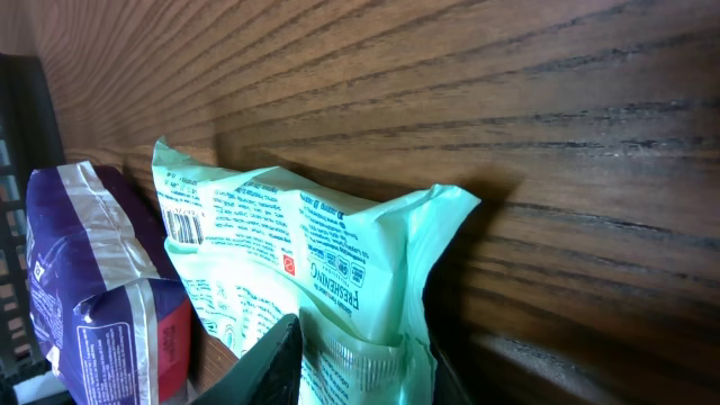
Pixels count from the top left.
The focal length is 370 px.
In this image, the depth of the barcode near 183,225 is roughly 0.13 metres.
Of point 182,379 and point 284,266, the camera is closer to point 284,266.
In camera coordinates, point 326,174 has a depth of 0.11 metres.
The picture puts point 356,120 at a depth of 0.10 metres.
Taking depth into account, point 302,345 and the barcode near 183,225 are 0.06 metres apart.
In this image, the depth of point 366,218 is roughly 0.08 metres.
